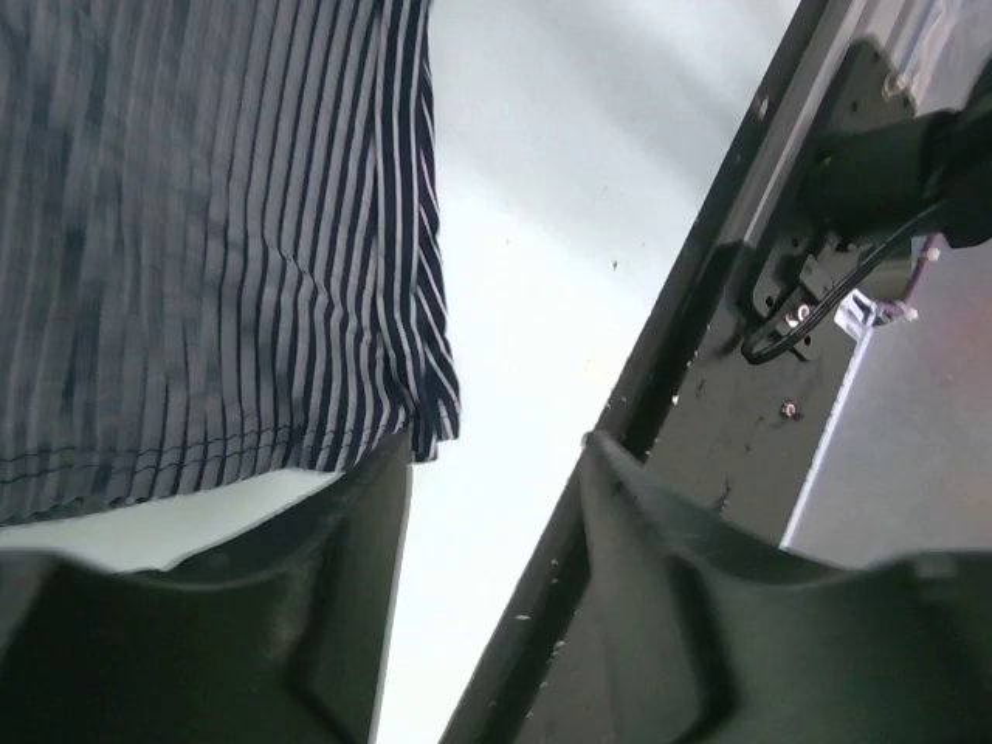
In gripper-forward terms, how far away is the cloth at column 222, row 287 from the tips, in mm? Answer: 78 millimetres
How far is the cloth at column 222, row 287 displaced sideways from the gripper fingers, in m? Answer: left: 0.096 metres
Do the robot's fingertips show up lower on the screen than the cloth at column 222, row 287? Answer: yes
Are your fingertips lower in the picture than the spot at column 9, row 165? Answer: yes
